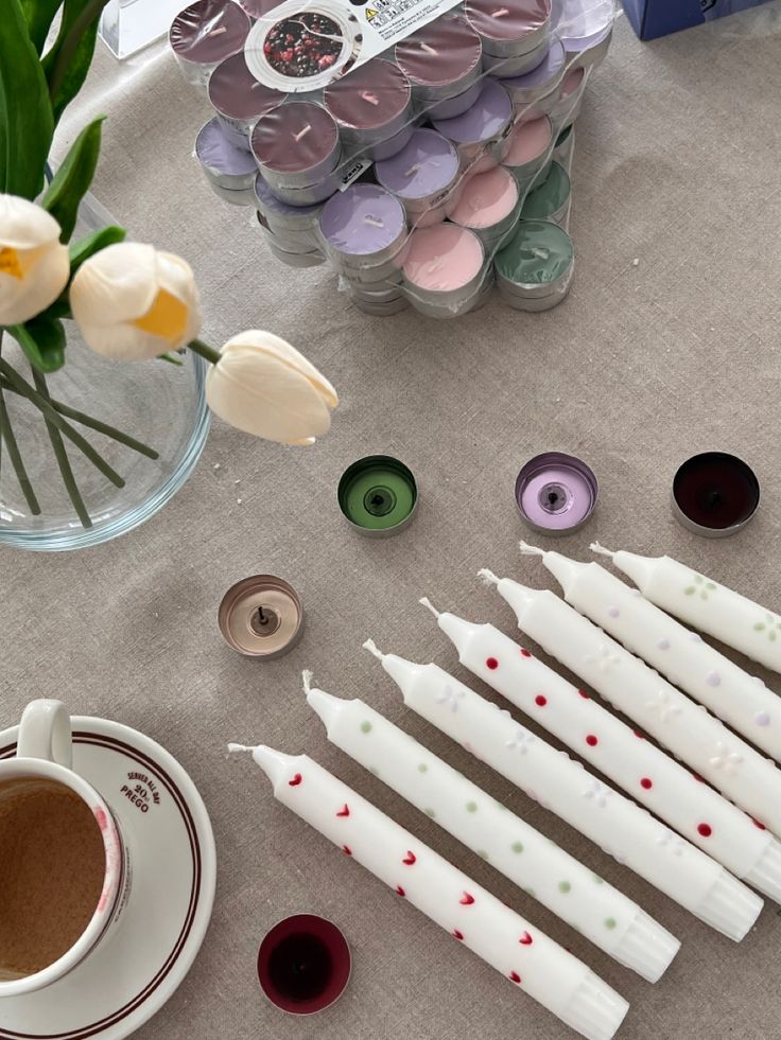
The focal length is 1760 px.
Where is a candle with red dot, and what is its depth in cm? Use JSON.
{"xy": [441, 894], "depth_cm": 71.9}
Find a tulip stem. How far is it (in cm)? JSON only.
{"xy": [61, 455], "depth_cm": 70.1}
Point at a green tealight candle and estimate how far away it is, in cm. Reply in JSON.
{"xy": [378, 495], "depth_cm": 80.3}
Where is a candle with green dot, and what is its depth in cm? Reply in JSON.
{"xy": [498, 835], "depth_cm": 72.1}
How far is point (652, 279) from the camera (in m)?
0.821
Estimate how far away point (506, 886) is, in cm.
74.1
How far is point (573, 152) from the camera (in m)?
0.846
